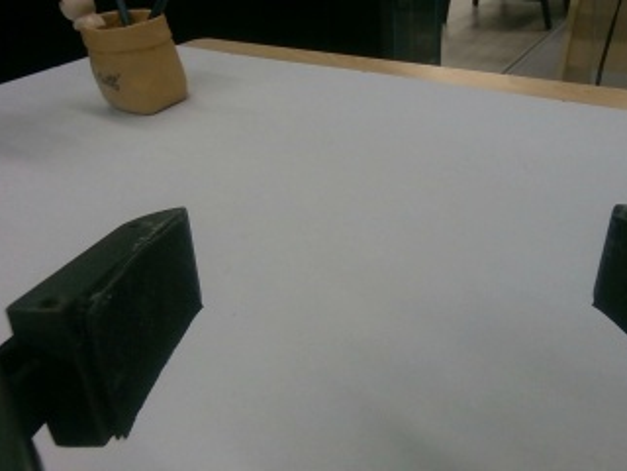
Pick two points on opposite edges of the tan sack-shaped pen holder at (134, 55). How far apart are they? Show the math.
Physical size ≈ 7.8 cm
Edge pixels: (94, 75), (176, 47)
Size in the image = √((176 − 94)² + (75 − 47)²) = 87 px
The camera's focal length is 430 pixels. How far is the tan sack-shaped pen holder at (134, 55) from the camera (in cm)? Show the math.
Depth = focal length × physical size / size in the image = 430 × 7.8 / 87 = 38.6 cm
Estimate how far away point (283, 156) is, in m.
0.320
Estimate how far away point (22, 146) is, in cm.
37.0
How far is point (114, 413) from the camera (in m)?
0.062
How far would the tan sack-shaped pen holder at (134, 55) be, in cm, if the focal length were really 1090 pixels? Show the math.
Depth = focal length × physical size / size in the image = 1090 × 7.8 / 87 = 97.7 cm
